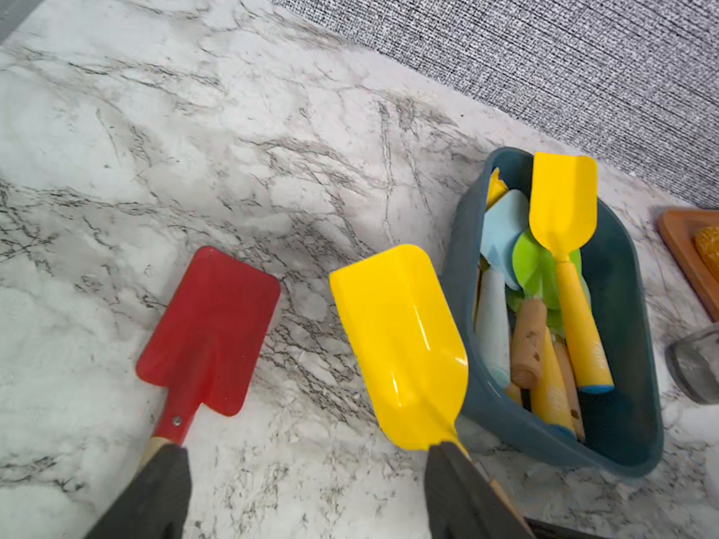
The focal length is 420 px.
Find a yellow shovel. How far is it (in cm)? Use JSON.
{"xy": [562, 220], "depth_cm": 35.8}
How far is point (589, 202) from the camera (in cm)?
35.5
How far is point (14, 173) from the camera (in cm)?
27.8
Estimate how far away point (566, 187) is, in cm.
36.3
